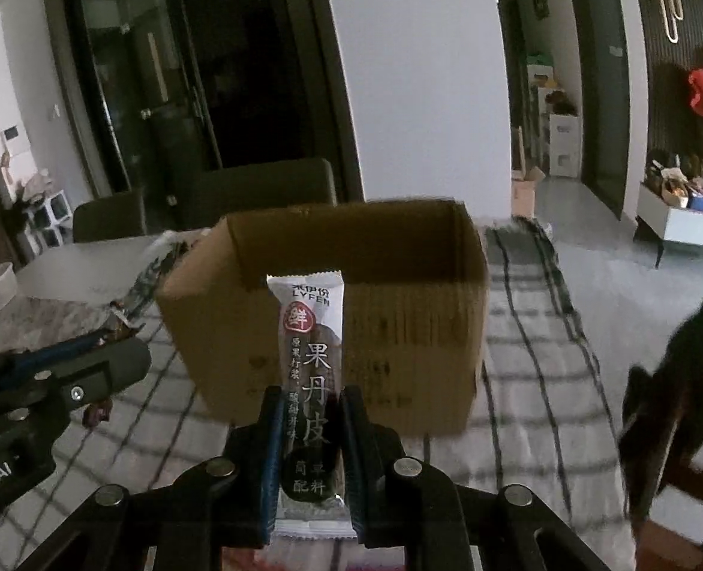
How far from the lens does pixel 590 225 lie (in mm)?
2123

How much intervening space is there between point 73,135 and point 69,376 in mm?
2236

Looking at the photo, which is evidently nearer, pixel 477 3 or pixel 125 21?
pixel 477 3

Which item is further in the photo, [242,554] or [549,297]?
[549,297]

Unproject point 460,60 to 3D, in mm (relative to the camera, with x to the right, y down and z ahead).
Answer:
(405, -788, 1093)

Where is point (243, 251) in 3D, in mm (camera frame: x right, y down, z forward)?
(-111, -36, 370)

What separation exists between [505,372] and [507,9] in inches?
172.23

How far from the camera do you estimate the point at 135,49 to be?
1.332 metres

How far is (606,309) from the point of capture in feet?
4.665

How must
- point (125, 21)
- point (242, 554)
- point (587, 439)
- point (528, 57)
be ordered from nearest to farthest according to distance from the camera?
point (242, 554) → point (587, 439) → point (125, 21) → point (528, 57)

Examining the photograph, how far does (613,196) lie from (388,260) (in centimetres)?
289.7

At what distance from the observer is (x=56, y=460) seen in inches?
10.72

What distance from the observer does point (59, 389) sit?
0.076 meters

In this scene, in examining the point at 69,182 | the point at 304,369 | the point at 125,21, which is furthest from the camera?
the point at 69,182

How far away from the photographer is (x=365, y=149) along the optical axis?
134.8cm

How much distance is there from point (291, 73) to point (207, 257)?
139.1cm

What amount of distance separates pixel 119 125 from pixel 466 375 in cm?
210.1

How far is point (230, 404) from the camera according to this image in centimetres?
29.5

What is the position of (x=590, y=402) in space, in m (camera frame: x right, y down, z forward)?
(0.222, 0.103, 0.275)

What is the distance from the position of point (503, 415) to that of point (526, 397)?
0.104ft

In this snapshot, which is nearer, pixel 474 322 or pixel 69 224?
pixel 474 322

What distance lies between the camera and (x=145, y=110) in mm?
1520

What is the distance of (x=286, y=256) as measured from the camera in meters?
0.367
